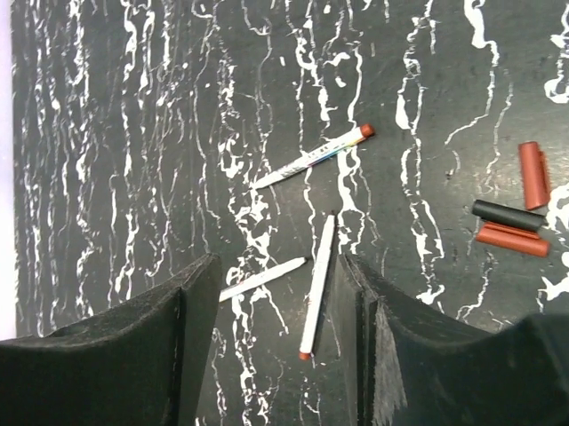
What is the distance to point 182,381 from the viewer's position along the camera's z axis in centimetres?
9.4

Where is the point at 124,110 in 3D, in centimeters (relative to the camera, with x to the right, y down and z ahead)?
(-21.2, -13.7, 52.0)

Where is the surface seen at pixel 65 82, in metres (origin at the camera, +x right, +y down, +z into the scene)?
(-0.347, -0.208, 0.621)

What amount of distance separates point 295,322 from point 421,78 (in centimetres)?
23.0

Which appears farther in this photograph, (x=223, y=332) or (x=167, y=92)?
(x=167, y=92)

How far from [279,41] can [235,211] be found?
6.70 inches

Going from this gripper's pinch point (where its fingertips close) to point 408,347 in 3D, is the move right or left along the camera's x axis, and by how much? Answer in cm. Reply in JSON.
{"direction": "right", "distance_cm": 2.2}

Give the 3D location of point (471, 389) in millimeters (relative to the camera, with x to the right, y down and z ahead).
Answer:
(22, 21, 44)

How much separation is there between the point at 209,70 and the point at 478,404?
0.43 metres

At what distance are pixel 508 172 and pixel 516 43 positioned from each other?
0.09 m

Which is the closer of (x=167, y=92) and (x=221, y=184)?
(x=221, y=184)

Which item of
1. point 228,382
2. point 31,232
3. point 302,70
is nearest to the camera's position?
point 302,70

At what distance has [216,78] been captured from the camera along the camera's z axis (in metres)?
0.42

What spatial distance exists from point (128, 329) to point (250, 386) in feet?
1.12

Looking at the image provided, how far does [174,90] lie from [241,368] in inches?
12.65

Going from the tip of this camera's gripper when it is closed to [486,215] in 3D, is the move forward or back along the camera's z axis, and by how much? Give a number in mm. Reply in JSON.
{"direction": "forward", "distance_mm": 99}

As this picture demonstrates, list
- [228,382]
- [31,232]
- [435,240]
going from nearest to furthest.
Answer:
[435,240] → [228,382] → [31,232]

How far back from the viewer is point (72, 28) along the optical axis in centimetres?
60.9

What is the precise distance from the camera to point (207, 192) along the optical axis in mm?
421

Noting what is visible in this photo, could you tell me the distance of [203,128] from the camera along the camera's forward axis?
1.398 ft

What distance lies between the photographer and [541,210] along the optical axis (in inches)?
9.31

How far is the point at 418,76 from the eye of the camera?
28.5cm

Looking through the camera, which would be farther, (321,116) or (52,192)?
(52,192)

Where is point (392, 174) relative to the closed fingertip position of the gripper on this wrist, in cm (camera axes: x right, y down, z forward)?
(8.7, -4.9, 14.7)

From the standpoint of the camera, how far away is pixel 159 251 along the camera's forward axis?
472 millimetres

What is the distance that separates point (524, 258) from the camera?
24.2 centimetres

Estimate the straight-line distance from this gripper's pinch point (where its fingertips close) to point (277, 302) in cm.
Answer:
22.3
